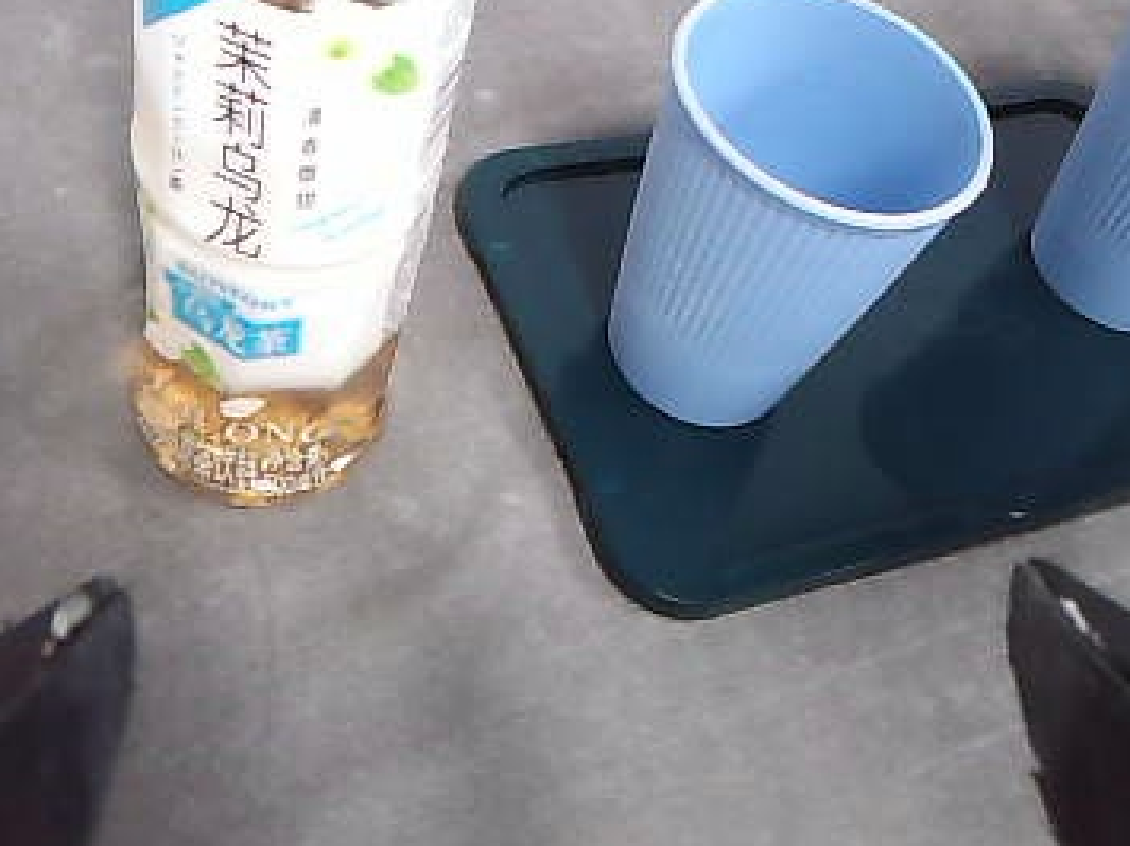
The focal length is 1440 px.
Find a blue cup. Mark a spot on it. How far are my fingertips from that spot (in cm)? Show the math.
Where the fingertips would meet: pixel (585, 613), depth ≈ 12.3 cm
Blue cup: pixel (822, 138), depth ≈ 39.8 cm
Forward = object depth - fingertip depth = 39.8 - 12.3 = 27.5 cm
Right of the fingertips ≈ 6.8 cm
Down from the fingertips ≈ -6.5 cm
Distance = sqrt(forward^2 + right^2 + down^2) = sqrt(27.5^2 + 6.8^2 + (-6.5)^2) = 29.1 cm
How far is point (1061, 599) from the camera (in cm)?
11.1
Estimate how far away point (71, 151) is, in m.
0.421
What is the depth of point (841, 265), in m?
0.341
